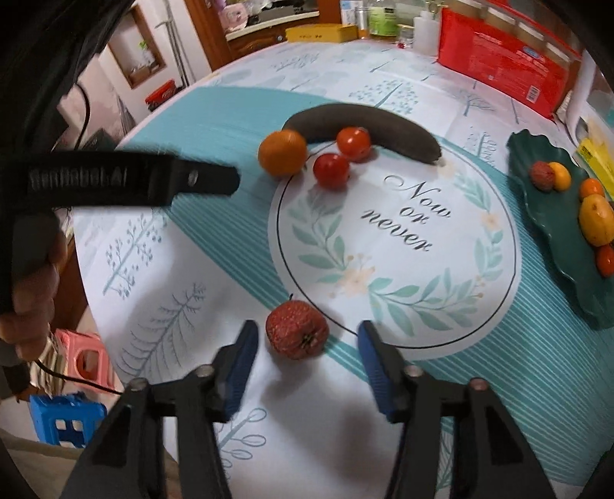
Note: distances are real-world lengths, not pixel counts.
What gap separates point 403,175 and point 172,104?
47.1 cm

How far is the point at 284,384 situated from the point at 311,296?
55 millimetres

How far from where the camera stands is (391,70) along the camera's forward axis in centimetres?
27.4

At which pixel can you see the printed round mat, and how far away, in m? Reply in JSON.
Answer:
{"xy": [395, 246], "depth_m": 0.145}

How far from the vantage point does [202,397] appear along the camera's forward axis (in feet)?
0.199

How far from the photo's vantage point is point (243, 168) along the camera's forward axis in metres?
0.197

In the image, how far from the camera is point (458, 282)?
0.422 feet

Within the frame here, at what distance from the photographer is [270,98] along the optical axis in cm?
25.7

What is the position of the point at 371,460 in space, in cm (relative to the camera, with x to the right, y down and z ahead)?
(3.6, 11.0, 9.3)

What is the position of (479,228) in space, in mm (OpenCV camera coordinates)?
(130, -27, 141)

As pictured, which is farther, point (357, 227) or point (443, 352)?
point (357, 227)

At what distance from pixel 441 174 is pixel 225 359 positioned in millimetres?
202

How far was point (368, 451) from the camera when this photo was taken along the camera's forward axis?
0.315ft

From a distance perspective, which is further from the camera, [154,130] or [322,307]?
[154,130]

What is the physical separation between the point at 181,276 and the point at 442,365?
0.610 ft

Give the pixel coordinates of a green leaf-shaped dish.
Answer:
[545,215]

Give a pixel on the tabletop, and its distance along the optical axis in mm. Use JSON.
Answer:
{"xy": [238, 430], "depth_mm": 110}

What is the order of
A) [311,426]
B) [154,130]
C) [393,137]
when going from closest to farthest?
[311,426]
[393,137]
[154,130]

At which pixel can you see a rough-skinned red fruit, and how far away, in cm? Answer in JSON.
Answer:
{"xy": [296, 334], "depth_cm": 10.5}

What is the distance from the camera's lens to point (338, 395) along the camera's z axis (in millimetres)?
113

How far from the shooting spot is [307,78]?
0.276 m

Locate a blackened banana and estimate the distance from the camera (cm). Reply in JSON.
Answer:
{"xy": [365, 123], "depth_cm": 16.8}
